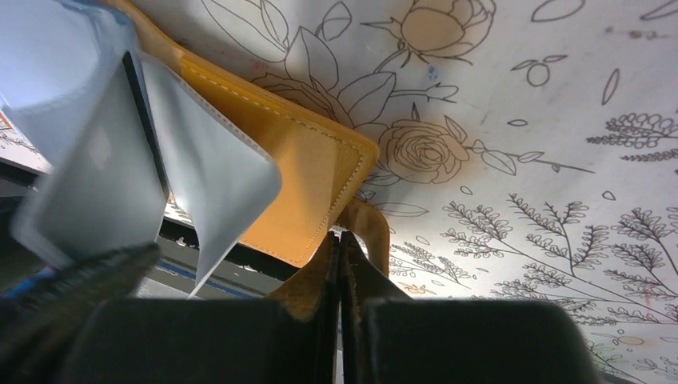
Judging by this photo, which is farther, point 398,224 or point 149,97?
point 398,224

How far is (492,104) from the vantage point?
0.085 m

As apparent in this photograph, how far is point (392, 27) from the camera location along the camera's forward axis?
0.077 meters

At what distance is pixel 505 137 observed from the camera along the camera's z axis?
0.298 ft

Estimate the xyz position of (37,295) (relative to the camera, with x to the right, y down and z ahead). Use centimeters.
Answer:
(-6.5, 2.1, 7.3)

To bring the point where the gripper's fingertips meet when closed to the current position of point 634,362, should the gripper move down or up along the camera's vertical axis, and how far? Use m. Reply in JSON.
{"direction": "down", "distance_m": 0.063}

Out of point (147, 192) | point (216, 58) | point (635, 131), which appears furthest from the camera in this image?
point (147, 192)

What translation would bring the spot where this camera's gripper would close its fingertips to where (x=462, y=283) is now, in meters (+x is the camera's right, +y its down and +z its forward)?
(0.056, 0.022, 0.010)

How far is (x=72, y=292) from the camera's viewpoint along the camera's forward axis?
0.259ft

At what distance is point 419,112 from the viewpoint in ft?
0.305

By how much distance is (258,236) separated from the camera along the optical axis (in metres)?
0.152

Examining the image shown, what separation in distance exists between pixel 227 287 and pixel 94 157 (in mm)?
200

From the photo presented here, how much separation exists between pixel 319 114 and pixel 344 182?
2.3cm

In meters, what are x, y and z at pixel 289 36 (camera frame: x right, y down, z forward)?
(-0.013, -0.040, 0.087)

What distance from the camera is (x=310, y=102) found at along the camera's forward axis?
0.102 m

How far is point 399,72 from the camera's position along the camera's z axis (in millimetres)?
85

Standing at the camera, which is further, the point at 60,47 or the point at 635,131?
the point at 60,47

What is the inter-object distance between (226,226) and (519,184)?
3.73 inches

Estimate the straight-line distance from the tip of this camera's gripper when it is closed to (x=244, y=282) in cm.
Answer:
13.8

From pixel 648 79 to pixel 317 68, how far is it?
0.073m

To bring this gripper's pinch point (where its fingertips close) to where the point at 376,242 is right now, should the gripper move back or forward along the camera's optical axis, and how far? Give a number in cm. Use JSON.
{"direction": "back", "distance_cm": 1.9}

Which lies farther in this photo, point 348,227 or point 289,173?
point 348,227

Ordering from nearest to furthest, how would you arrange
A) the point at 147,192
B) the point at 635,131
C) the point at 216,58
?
1. the point at 635,131
2. the point at 216,58
3. the point at 147,192

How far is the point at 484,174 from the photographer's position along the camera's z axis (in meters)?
0.103

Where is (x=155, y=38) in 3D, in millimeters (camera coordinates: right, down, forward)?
(-51, -43, 94)

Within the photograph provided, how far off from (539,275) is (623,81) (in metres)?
0.086
